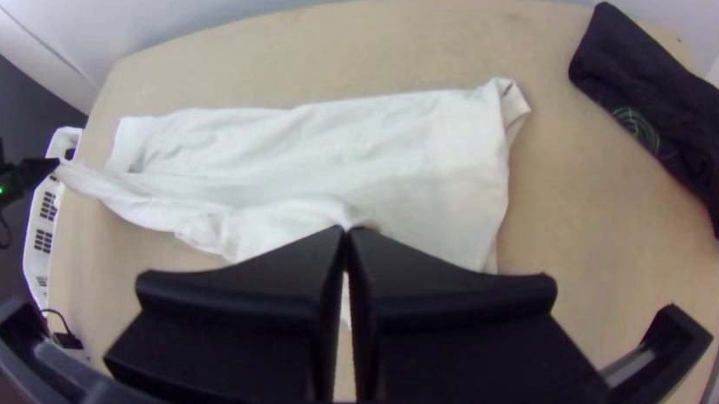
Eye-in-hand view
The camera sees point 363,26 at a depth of 32 cm.
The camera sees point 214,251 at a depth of 27 cm.
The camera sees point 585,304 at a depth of 19 cm.
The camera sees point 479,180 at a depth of 22 cm.
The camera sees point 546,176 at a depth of 22 cm.
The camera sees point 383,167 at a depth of 25 cm.
